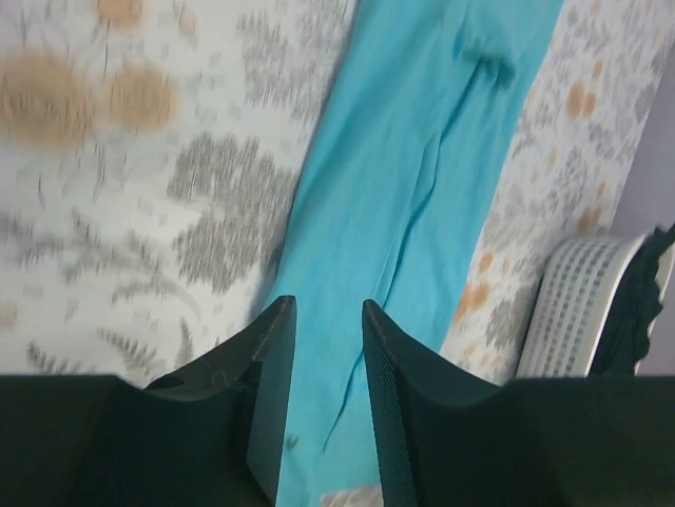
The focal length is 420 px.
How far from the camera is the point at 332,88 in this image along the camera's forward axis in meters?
0.258

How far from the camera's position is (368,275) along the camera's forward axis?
1.026 ft

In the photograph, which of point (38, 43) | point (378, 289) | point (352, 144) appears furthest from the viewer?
point (378, 289)

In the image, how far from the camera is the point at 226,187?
0.763 feet

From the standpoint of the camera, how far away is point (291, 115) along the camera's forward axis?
9.65 inches

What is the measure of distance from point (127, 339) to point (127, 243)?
53mm

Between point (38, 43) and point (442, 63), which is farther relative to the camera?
point (442, 63)

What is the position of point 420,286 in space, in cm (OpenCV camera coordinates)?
(7.9, 2.5, 35.7)

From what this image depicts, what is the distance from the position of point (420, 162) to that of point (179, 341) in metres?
0.208

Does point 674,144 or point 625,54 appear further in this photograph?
point 674,144

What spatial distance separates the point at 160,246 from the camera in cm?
21.9

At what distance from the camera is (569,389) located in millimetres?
33

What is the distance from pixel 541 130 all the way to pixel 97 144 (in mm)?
413

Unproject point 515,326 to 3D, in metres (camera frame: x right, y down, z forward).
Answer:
(0.232, 0.087, 0.514)

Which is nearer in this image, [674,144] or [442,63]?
[442,63]

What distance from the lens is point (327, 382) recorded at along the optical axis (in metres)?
0.323

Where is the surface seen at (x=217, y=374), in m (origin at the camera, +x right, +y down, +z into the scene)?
(-0.021, 0.023, 0.080)

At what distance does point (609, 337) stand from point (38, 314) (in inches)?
22.31

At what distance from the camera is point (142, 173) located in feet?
0.668

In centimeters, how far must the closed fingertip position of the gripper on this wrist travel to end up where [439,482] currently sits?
9.8

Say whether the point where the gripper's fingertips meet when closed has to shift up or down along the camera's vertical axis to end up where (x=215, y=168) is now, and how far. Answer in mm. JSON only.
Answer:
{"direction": "up", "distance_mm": 66}

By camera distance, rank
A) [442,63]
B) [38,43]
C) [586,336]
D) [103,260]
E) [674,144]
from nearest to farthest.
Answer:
1. [38,43]
2. [103,260]
3. [442,63]
4. [586,336]
5. [674,144]

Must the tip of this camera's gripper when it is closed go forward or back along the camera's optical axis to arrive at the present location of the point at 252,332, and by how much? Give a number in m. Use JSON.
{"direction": "back", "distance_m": 0.043}

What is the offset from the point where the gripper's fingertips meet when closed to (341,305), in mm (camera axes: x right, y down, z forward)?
(10, 18, 158)

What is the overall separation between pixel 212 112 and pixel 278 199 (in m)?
0.064

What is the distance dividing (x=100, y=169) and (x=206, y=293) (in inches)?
3.43

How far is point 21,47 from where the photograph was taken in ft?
0.535
